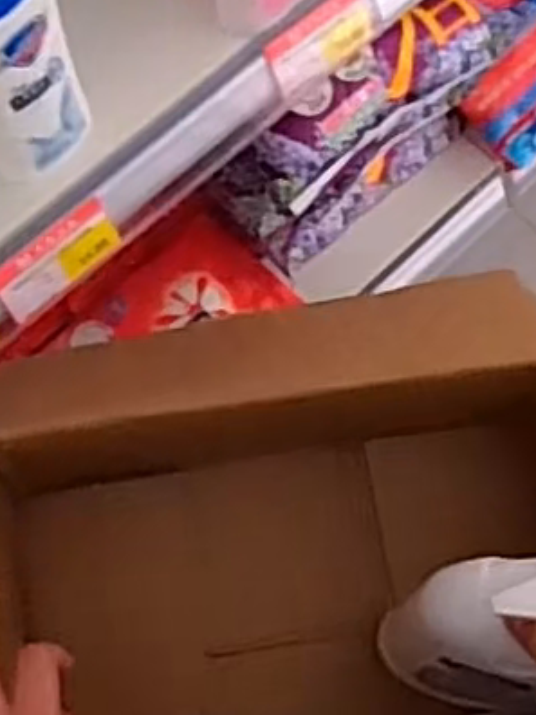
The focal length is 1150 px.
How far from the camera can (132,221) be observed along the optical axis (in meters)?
0.60

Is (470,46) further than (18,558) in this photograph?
Yes

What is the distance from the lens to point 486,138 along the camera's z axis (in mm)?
1034

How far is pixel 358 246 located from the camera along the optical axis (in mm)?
1059

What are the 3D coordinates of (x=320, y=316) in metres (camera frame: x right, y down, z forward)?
(0.035, -0.028, 0.770)

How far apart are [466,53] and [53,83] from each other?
44.0cm

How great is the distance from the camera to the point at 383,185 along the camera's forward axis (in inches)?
41.37

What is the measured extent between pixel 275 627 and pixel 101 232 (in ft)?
1.02

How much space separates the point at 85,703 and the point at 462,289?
362 millimetres

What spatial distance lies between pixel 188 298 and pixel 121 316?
0.06m

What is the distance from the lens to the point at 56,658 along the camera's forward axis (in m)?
0.61

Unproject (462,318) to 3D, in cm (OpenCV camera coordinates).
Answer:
(12.4, -2.6, 73.9)

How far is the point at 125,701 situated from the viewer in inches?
30.46

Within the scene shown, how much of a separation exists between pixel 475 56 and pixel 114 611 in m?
0.48

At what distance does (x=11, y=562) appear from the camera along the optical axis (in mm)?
759

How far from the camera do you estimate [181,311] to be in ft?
3.23

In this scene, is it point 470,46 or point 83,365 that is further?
point 470,46

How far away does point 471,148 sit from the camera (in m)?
1.07

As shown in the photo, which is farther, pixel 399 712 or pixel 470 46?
pixel 470 46

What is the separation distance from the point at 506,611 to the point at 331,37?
0.31 meters

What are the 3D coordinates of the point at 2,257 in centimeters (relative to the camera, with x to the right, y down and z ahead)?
(-13.0, -4.9, 55.7)
